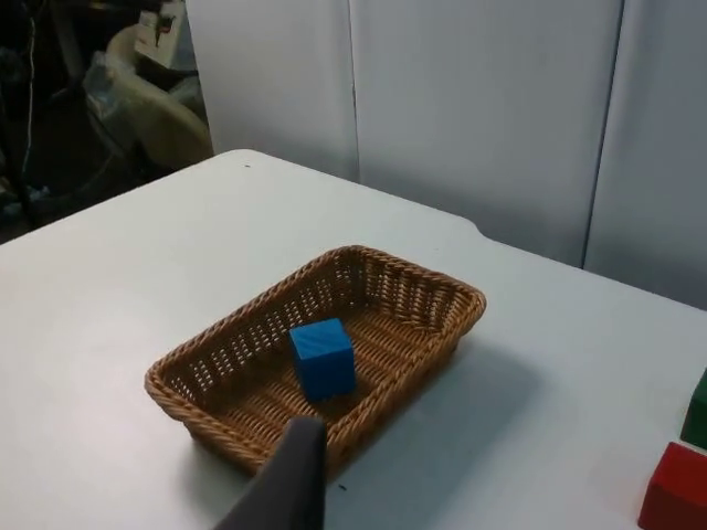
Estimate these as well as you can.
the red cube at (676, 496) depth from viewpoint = 480 mm
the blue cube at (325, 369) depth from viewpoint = 615 mm
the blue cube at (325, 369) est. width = 55 mm
